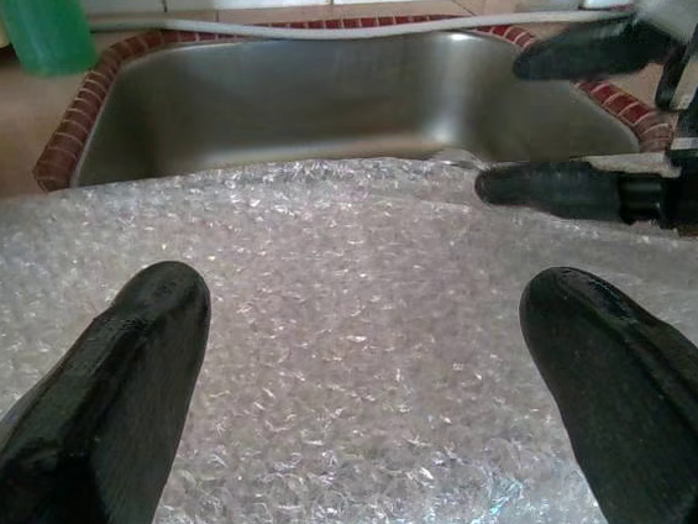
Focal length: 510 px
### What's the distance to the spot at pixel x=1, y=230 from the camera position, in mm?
212 millimetres.

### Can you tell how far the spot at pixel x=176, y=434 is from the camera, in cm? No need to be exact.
8 centimetres.

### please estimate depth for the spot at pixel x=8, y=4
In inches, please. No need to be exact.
14 inches.

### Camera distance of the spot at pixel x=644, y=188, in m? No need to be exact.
0.17 metres.

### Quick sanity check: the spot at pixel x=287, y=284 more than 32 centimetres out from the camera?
No.

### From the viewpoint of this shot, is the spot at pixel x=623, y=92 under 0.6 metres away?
Yes.

